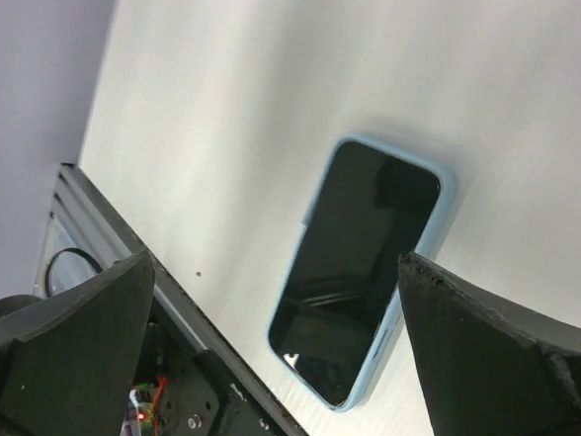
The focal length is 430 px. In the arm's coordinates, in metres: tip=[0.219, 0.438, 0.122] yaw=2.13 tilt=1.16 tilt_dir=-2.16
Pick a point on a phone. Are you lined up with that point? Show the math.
Phone: pixel (375, 216)
Going straight down, the gripper lands at: (412, 260)
Gap right in the picture ~ -0.015 m
Gap up in the picture ~ 0.023 m
Picture right, in the arm's axes = (cos(yaw), sin(yaw)) = (cos(2.13), sin(2.13)) = (-0.531, 0.848)
Picture up, in the arm's axes = (-sin(yaw), cos(yaw)) = (-0.848, -0.531)
Move = gap right * picture right + gap up * picture up = -0.015 * (-0.531, 0.848) + 0.023 * (-0.848, -0.531) = (-0.012, -0.025) m
Target = tip + move = (0.219, 0.438) + (-0.012, -0.025) = (0.207, 0.413) m
Length of the move = sqrt((-0.012)**2 + (-0.025)**2) = 0.028 m
Lined up (within 0.02 m)? 0.028 >= 0.02, so no
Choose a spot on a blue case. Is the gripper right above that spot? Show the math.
Blue case: pixel (393, 151)
Going straight down, the gripper lands at: (412, 260)
Gap right in the picture ~ -0.003 m
Gap up in the picture ~ 0.056 m
Picture right, in the arm's axes = (cos(yaw), sin(yaw)) = (cos(2.13), sin(2.13)) = (-0.531, 0.848)
Picture up, in the arm's axes = (-sin(yaw), cos(yaw)) = (-0.848, -0.531)
Move = gap right * picture right + gap up * picture up = -0.003 * (-0.531, 0.848) + 0.056 * (-0.848, -0.531) = (-0.046, -0.032) m
Target = tip + move = (0.219, 0.438) + (-0.046, -0.032) = (0.173, 0.406) m
Length of the move = sqrt((-0.046)**2 + (-0.032)**2) = 0.056 m
Lined up (within 0.02 m)? 0.056 >= 0.02, so no
